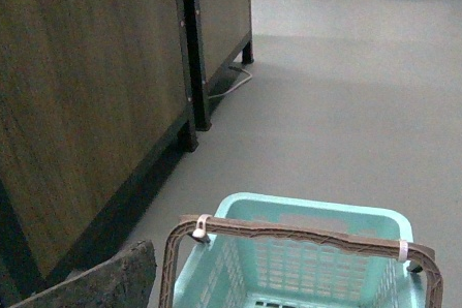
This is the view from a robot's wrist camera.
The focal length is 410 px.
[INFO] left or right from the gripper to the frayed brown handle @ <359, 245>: right
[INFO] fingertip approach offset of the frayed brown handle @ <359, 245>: 22.5cm
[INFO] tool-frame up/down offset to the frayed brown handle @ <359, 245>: down 19.8cm
